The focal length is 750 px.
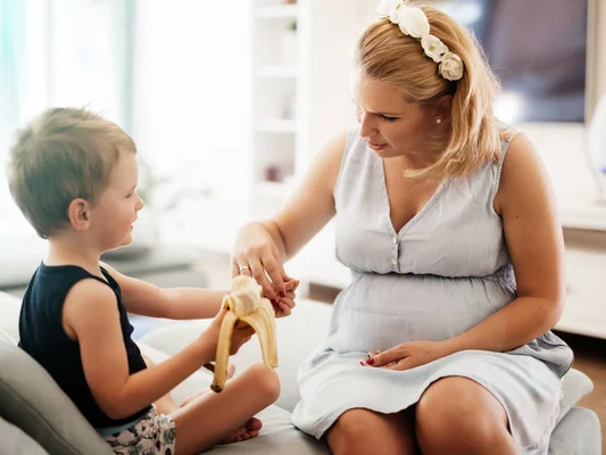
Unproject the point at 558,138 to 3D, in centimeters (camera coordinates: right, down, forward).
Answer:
(123, -43, 362)

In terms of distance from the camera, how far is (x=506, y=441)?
119 cm

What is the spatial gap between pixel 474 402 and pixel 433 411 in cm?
7

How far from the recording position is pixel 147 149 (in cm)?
554

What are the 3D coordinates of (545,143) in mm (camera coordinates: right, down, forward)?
(1182, -408, 3665)

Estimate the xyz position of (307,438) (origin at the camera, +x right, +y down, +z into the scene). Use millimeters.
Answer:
(8, 373, 1330)

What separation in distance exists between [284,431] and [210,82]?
4203 mm

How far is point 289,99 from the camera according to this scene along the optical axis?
458cm

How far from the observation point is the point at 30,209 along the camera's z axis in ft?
3.42

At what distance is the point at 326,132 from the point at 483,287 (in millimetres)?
2890

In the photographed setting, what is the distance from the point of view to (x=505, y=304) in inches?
57.7

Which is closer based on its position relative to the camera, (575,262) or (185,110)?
(575,262)

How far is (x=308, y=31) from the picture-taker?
4074 millimetres

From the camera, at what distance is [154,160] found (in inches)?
217

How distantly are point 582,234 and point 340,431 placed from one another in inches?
92.8

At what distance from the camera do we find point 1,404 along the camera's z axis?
981mm

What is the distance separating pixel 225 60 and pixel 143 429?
14.1 feet

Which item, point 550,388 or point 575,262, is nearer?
point 550,388

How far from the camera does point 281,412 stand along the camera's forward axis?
1.49 meters

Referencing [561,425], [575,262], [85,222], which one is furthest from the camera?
[575,262]

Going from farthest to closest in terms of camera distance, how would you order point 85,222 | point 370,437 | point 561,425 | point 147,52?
point 147,52, point 561,425, point 370,437, point 85,222

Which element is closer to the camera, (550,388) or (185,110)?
(550,388)

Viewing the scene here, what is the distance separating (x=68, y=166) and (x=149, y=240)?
1986 millimetres
